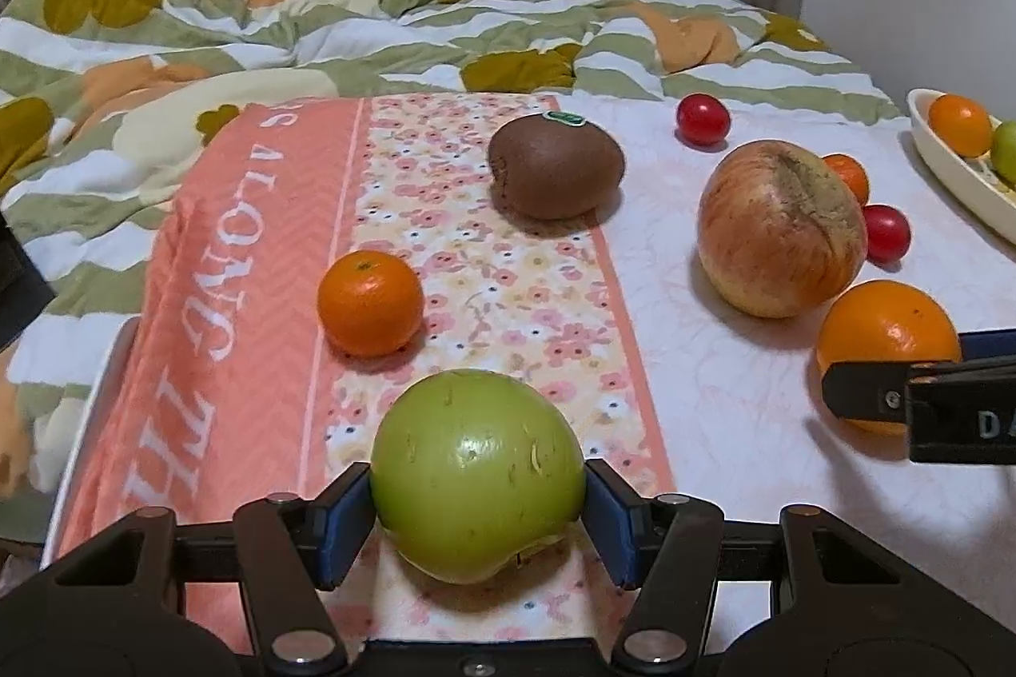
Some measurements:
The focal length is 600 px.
Tell me if the green apple at pixel (474, 462) would slide into a 0.1 metres opening without touching the sides. Answer yes or no.
Yes.
Say the depth of the orange at pixel (878, 318). Give it in m. Number only.
0.169
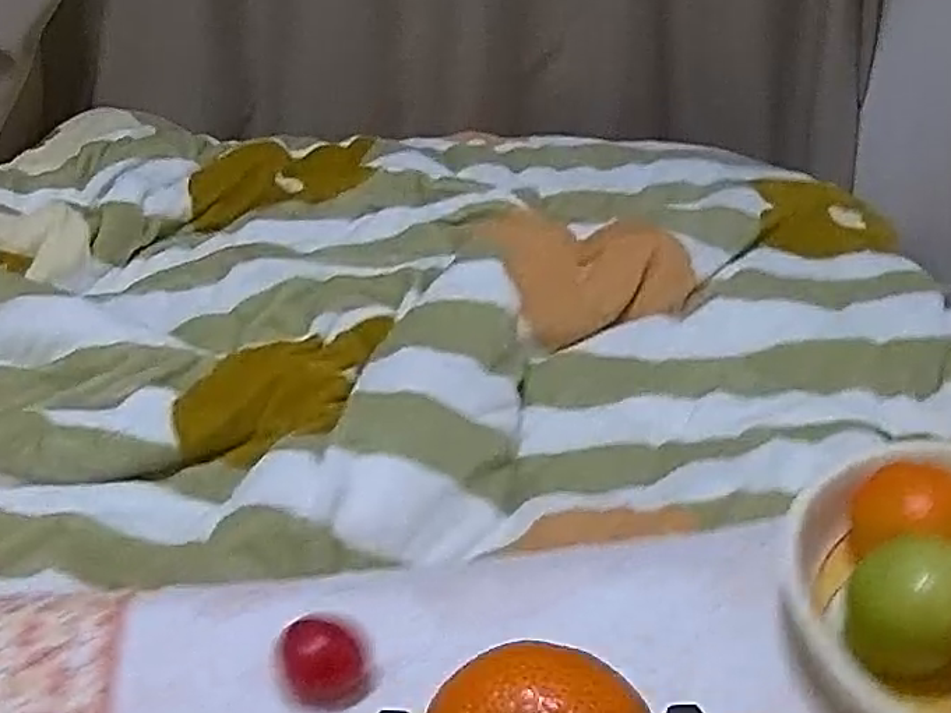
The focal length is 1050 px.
Tell me if the red fruit at pixel (323, 657) would slide into a 0.07 metres opening without touching the sides. Answer yes or no.
Yes.
Say the depth of the red fruit at pixel (323, 657). Give it in m. Number only.
0.359
